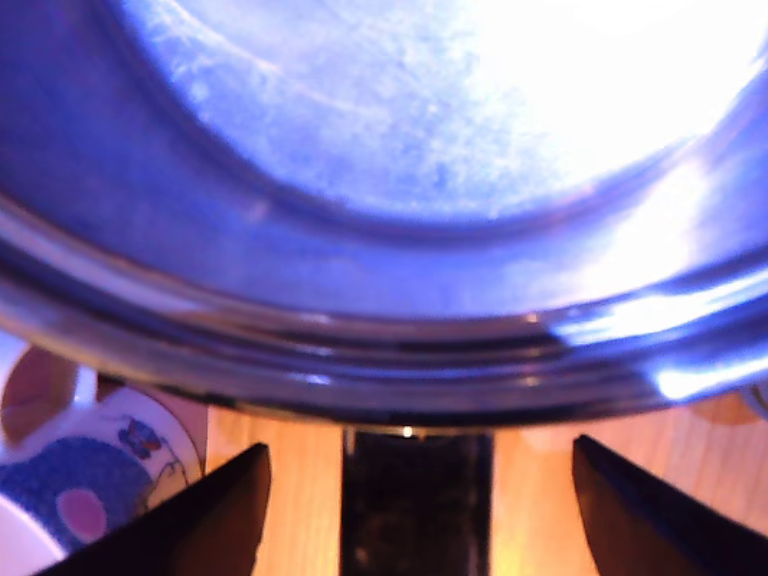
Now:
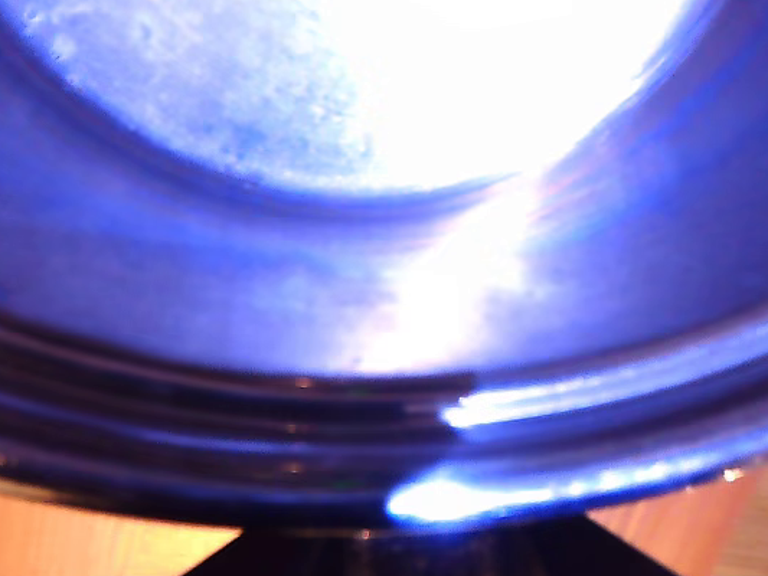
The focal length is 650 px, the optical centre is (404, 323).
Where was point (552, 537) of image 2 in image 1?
on the gripper
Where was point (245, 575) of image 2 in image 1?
on the gripper
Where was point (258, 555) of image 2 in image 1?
on the gripper
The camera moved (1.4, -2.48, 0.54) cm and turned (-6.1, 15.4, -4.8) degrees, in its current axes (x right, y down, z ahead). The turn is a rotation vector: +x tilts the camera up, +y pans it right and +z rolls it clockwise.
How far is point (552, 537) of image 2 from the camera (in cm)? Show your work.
Match in image 1: it moves with the camera, so can't triangulate
Estimated depth ≈ 9.2 cm
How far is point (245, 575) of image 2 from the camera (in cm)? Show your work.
Match in image 1: it moves with the camera, so can't triangulate
Estimated depth ≈ 8.1 cm
